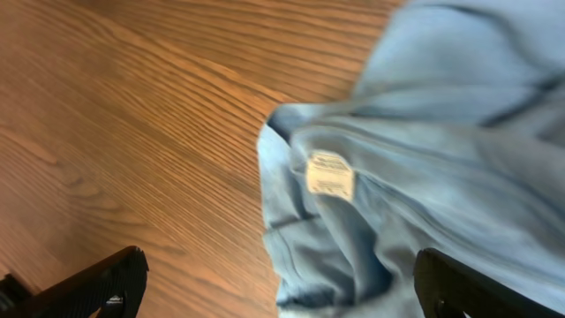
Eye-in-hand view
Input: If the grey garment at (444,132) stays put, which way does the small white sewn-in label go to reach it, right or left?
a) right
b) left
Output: a)
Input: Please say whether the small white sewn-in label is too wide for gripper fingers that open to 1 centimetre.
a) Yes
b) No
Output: a)
